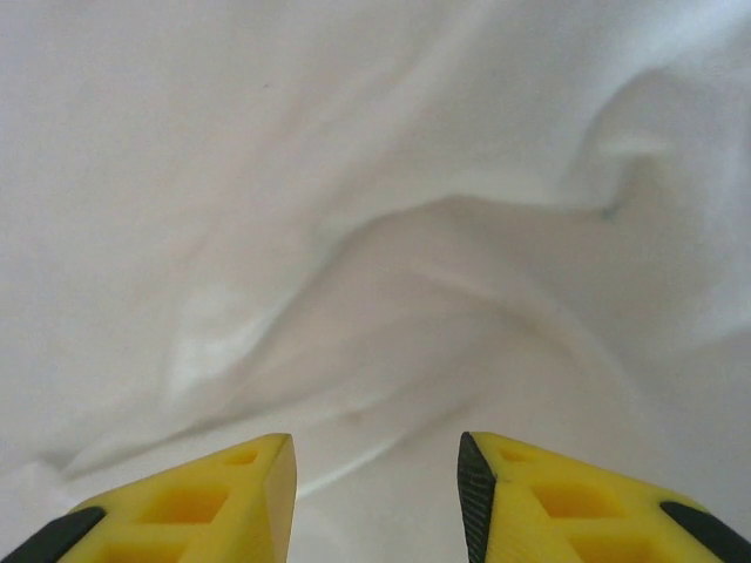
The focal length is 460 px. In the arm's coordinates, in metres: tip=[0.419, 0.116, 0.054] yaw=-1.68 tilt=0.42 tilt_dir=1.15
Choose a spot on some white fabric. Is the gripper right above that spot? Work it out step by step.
White fabric: at (373, 229)
Where the gripper would land: (434, 364)
Offset right in the image ≈ -0.017 m
Offset up in the image ≈ 0.037 m
Image right, in the arm's axes = (cos(yaw), sin(yaw)) = (cos(-1.68), sin(-1.68)) = (-0.109, -0.994)
Image up, in the arm's axes = (-sin(yaw), cos(yaw)) = (0.994, -0.109)
Move = offset right · image right + offset up · image up = -0.017 · (-0.109, -0.994) + 0.037 · (0.994, -0.109) = (0.039, 0.013) m
New position = tip + move = (0.419, 0.116) + (0.039, 0.013) = (0.458, 0.129) m
Length of the move = √(0.039² + 0.013²) = 0.041 m
Lined up (within 0.02 m)? 0.041 ≥ 0.02, so no
